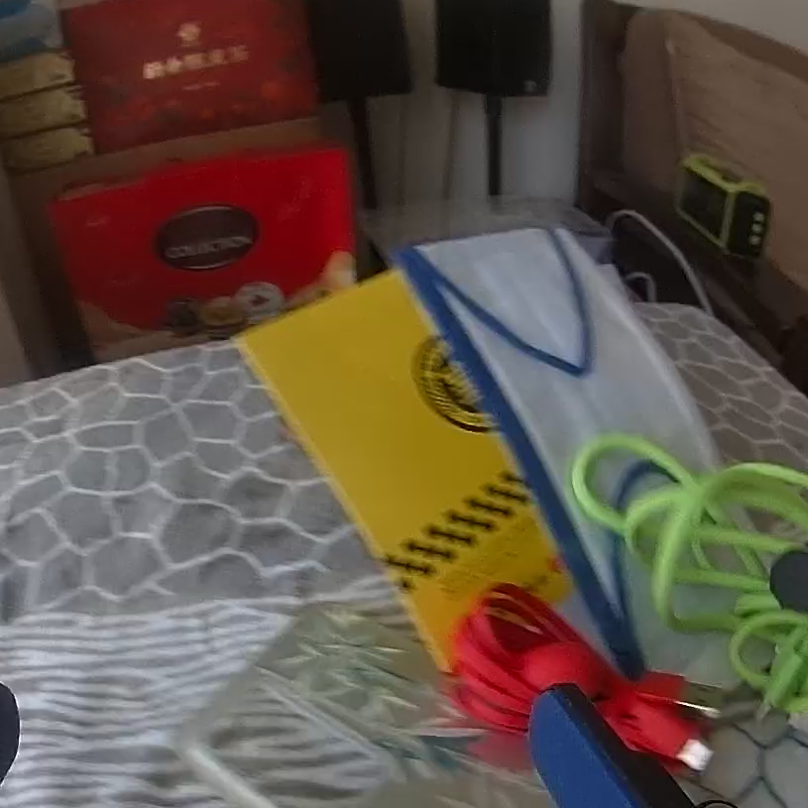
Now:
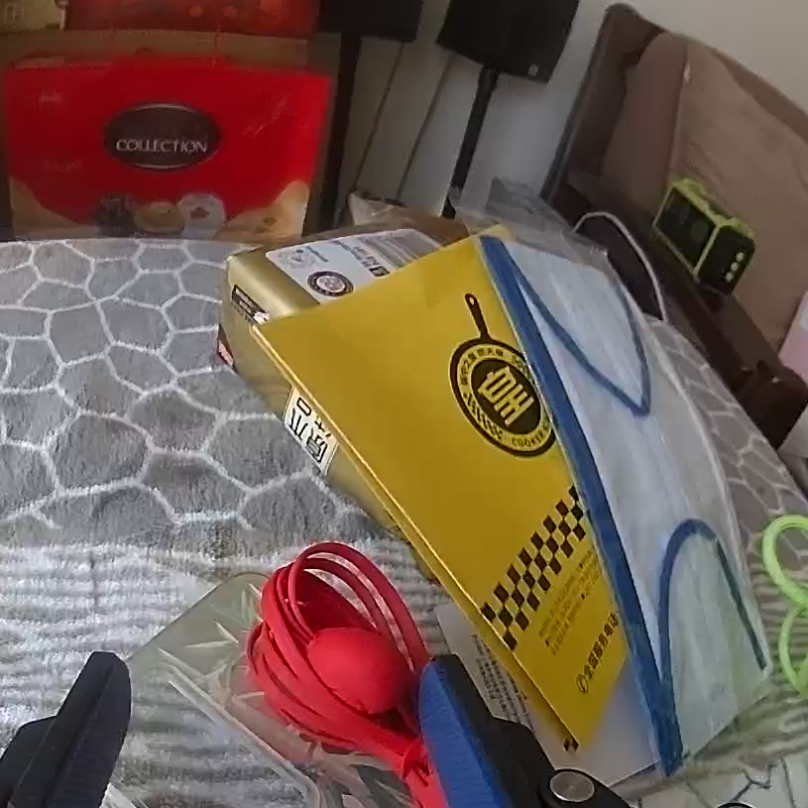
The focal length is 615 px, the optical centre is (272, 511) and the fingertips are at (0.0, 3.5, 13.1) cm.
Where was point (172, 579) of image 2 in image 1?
[266, 619]
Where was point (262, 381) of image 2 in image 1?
[297, 440]
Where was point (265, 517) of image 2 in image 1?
[337, 559]
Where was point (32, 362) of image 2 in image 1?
[131, 467]
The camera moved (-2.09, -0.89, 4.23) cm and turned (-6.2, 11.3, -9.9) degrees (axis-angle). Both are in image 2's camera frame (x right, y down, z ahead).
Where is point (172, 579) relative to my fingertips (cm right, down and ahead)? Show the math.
Same point in image 1: (266, 619)
Lens distortion: small
Corrected for the turn = (266, 619) rotated by (6.2, -11.3, 9.9) degrees = (131, 540)
Shift in x = 131 - 172 = -41 px
Pixels from centre = 131 - 272 = -141 px
Depth = (focal length * move right - pixels from centre * move ahead) / shift = (615 * (-2.09) - (-141) * 4.23) / (-41) = (-1285.35 - (-596.43)) / (-41) = -688.92 / (-41) = 16.8 cm
Right of the camera = (x - centre x) * depth / focal length = (172 - 272) * 16.8 / 615 = -2.7 cm
Down from the camera = (y - centre y) * depth / focal length = (579 - 511) * 16.8 / 615 = 1.9 cm
From the fingertips = (right, down, depth) - fingertips = (-2.7, 1.9, 16.8) - (0.0, 3.5, 13.1) = (-2.7, -1.6, 3.7) cm
Between the fingers? no
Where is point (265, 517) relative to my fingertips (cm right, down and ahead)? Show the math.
Same point in image 1: (337, 559)
Lens distortion: small
Corrected for the turn = (337, 559) rotated by (6.2, -11.3, 9.9) degrees = (212, 492)
Shift in x = 212 - 265 = -53 px
Pixels from centre = 212 - 272 = -60 px
Depth = (focal length * move right - pixels from centre * move ahead) / shift = (615 * (-2.09) - (-60) * 4.23) / (-53) = (-1285.35 - (-253.8)) / (-53) = -1031.55 / (-53) = 19.5 cm
Right of the camera = (x - centre x) * depth / focal length = (265 - 272) * 19.5 / 615 = -0.2 cm
Down from the camera = (y - centre y) * depth / focal length = (517 - 511) * 19.5 / 615 = 0.2 cm
From the fingertips = (right, down, depth) - fingertips = (-0.2, 0.2, 19.5) - (0.0, 3.5, 13.1) = (-0.2, -3.3, 6.4) cm
Between the fingers? no
